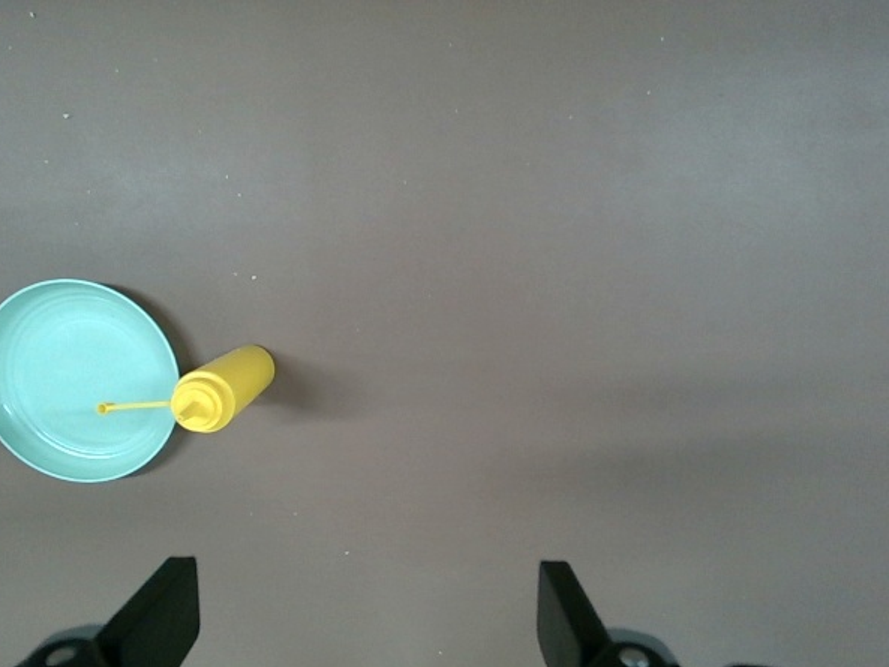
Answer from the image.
What would it take, sideways and vertically, for the arm to point at the yellow squeeze bottle in inches? No need to be exact. Use signs: + is right and up. [-5, 0]
The yellow squeeze bottle: still ahead of the fingertips after they advance 20 inches in the direction they face? (Y/N) N
